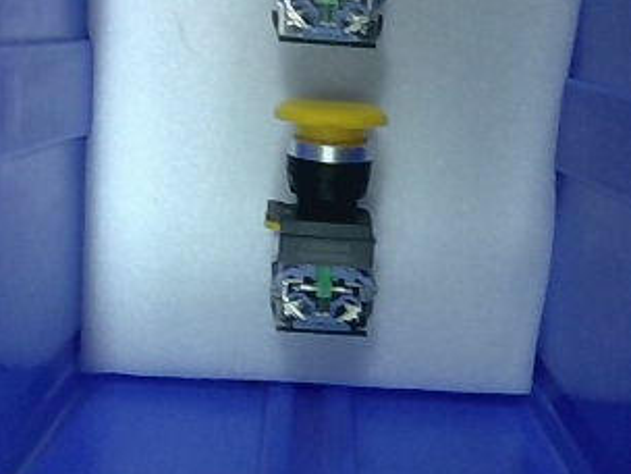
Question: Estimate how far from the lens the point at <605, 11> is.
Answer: around 0.307 meters

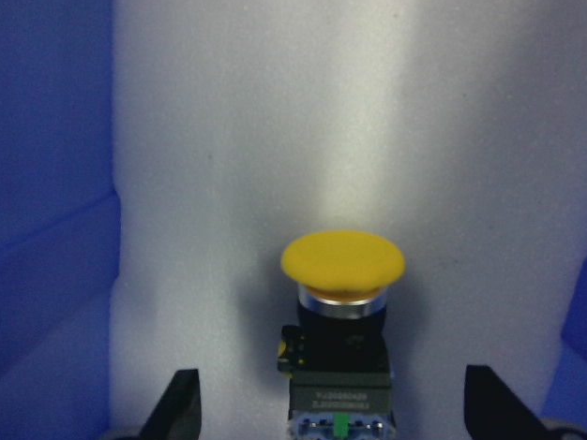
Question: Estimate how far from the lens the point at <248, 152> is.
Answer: around 0.153 meters

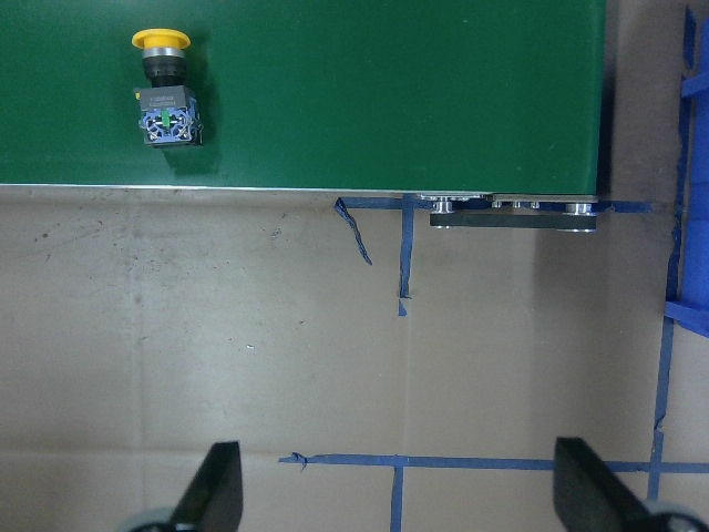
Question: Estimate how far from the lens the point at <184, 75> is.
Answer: around 0.382 meters

